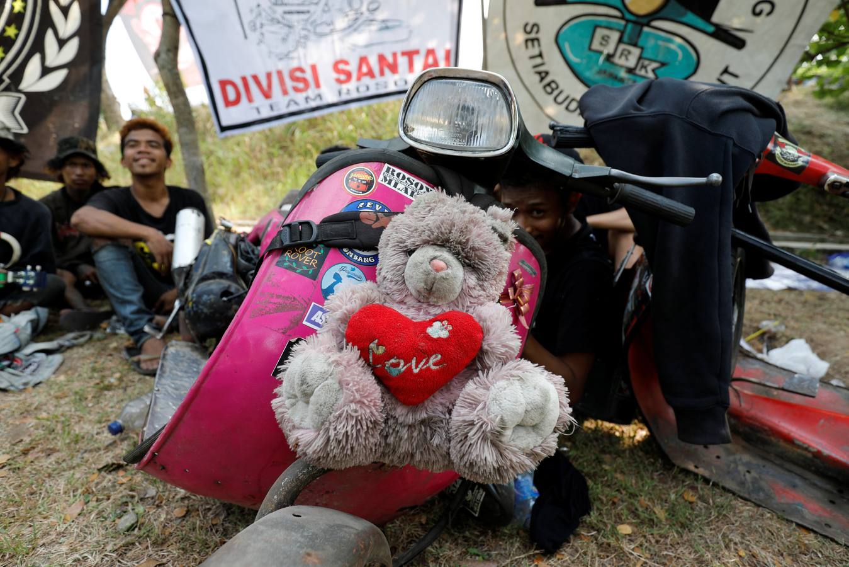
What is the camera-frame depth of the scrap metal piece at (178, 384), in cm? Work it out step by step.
Edges: (198, 346), (142, 441)
True size across the view ≈ 42.5 cm
Size in pixels = sqrt((198 - 142)^2 + (441 - 346)^2) = 110 px
Focal length ≈ 510 px
Distance from the camera = focal length * true size / size in pixels = 510 * 42.5 / 110 = 197.0 cm
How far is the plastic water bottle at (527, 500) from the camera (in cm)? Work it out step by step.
Edges: (526, 473), (525, 528)
True size across the view ≈ 20.5 cm
Size in pixels = sqrt((526 - 525)^2 + (528 - 473)^2) = 55 px
Distance from the camera = focal length * true size / size in pixels = 510 * 20.5 / 55 = 190.1 cm
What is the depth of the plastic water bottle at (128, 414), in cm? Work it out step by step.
Edges: (150, 392), (112, 435)
True size across the view ≈ 27.4 cm
Size in pixels = sqrt((150 - 112)^2 + (435 - 392)^2) = 57 px
Distance from the camera = focal length * true size / size in pixels = 510 * 27.4 / 57 = 245.2 cm
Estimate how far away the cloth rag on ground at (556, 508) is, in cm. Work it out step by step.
Edges: (559, 450), (550, 554)
True size across the view ≈ 39.1 cm
Size in pixels = sqrt((559 - 550)^2 + (554 - 450)^2) = 104 px
Distance from the camera = focal length * true size / size in pixels = 510 * 39.1 / 104 = 191.7 cm
